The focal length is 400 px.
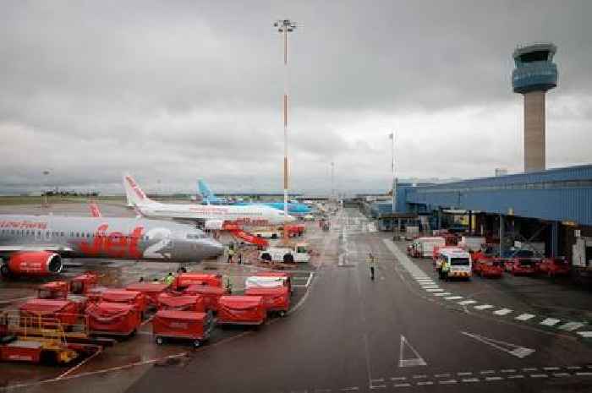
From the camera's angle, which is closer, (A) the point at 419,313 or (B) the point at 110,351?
(B) the point at 110,351

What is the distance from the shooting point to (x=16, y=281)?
34.2 m

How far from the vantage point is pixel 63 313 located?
815 inches

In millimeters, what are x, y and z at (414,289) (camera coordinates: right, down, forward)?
(9459, 7406, 32094)

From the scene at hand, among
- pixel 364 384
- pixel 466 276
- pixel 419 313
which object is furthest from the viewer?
pixel 466 276

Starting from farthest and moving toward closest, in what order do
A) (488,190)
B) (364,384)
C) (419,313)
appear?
1. (488,190)
2. (419,313)
3. (364,384)

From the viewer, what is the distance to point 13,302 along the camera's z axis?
2717 cm

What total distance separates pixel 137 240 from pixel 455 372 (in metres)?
29.0

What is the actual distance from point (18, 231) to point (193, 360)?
30.9m

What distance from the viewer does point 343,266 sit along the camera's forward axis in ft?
141

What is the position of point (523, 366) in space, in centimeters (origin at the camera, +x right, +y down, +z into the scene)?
(960, 716, 1698)

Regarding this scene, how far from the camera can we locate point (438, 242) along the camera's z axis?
51.0m

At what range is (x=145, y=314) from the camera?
24.6 metres

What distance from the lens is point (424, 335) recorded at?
21.0m

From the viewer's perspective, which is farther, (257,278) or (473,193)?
(473,193)

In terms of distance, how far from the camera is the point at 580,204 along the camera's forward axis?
30.5m

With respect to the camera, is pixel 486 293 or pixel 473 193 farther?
pixel 473 193

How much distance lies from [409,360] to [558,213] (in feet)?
79.1

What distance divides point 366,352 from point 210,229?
5991 centimetres

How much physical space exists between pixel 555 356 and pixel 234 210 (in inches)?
2563

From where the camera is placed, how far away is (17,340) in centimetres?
1862

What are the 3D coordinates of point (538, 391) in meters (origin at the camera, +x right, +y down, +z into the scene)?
(8.86, 7.14, 14.73)

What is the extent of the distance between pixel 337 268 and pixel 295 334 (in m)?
21.2
